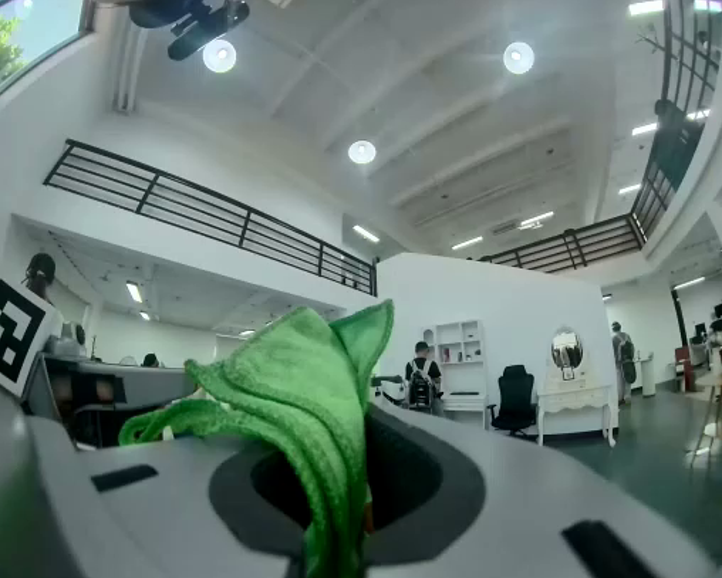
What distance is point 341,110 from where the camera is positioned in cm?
360.0

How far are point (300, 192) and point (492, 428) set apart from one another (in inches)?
206.65

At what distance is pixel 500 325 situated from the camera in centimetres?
278.4

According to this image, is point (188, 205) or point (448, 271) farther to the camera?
point (448, 271)

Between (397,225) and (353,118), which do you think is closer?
(353,118)

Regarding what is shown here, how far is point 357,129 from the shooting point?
407.8cm

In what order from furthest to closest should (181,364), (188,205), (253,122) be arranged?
(181,364) > (253,122) > (188,205)

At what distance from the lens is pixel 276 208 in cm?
356.2

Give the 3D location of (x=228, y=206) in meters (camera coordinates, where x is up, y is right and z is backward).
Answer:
(1.284, -2.014, -2.835)

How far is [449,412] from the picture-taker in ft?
9.12

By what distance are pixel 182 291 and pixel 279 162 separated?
3.10 meters

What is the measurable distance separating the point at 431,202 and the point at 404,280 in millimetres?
3217

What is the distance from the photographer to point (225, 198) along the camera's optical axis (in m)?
2.70

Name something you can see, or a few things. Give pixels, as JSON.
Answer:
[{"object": "cloth", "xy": [302, 429]}]

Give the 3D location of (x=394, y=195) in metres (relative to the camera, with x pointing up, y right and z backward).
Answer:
(2.667, 0.956, -5.801)

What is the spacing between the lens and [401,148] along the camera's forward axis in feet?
14.60

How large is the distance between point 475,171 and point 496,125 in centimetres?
129.2

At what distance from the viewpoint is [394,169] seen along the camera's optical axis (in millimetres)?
5053
